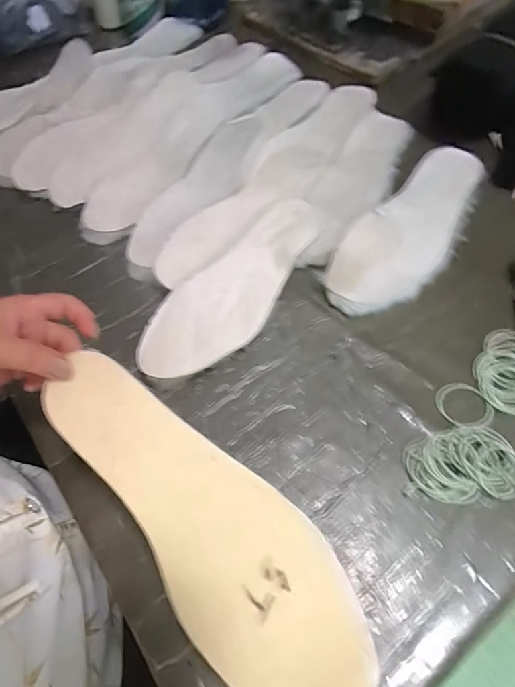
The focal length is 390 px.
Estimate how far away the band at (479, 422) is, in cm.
34.6
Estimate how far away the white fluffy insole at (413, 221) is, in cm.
43.3
